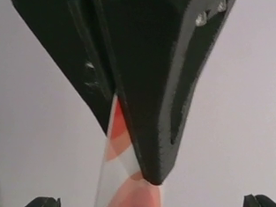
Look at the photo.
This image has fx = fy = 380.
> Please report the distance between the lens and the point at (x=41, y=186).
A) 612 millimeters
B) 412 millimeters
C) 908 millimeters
A)
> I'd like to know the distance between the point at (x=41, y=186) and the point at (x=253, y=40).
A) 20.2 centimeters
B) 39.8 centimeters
B)
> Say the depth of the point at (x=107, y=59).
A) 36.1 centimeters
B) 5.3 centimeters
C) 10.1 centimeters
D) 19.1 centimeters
C)
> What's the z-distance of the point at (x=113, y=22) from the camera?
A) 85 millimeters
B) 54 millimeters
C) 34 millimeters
A)
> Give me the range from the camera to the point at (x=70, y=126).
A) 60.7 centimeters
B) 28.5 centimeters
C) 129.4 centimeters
A)
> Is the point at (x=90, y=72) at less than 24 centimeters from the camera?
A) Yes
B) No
A)
